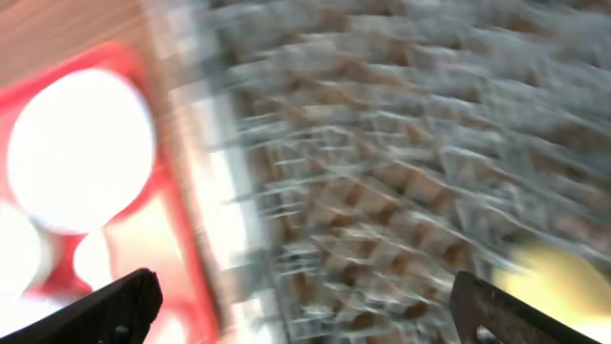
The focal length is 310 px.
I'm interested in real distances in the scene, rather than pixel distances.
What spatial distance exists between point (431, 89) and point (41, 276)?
19.31 inches

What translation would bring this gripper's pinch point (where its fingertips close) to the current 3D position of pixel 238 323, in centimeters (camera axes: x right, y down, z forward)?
(-7.1, 13.3, 24.4)

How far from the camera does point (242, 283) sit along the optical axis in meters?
0.337

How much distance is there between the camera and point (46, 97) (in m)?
0.390

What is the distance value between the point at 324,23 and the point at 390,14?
0.065 m

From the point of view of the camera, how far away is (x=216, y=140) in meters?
0.346

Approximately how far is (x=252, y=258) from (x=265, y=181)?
0.085m

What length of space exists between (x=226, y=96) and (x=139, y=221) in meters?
0.183

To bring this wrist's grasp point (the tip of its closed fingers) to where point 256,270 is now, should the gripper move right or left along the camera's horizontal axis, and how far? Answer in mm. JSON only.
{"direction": "left", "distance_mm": 49}

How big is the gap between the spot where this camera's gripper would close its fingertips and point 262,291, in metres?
0.255

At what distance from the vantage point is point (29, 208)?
0.389 metres

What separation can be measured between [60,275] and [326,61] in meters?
0.409

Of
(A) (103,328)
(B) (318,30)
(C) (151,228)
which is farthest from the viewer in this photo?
(C) (151,228)

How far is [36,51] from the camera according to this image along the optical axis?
0.414 metres

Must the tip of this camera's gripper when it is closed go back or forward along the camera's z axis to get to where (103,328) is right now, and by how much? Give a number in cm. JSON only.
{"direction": "back", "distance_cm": 2.4}

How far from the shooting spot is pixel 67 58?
1.318 ft

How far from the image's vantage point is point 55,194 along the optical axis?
39.0cm

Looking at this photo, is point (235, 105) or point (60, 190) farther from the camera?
point (60, 190)

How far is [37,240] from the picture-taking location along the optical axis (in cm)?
37.9

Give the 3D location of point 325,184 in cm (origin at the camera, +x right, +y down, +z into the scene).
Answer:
(2.3, 1.4, 31.4)

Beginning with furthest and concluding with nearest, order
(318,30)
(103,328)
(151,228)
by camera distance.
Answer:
1. (151,228)
2. (318,30)
3. (103,328)

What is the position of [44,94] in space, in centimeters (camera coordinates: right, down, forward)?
(-33.0, -9.8, 39.1)

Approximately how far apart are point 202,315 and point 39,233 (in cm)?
23.3

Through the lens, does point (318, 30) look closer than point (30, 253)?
Yes

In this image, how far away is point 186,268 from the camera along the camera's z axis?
13.95 inches

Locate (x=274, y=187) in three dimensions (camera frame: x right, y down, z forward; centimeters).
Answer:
(-3.0, 1.8, 32.6)

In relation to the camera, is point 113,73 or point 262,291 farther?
point 113,73
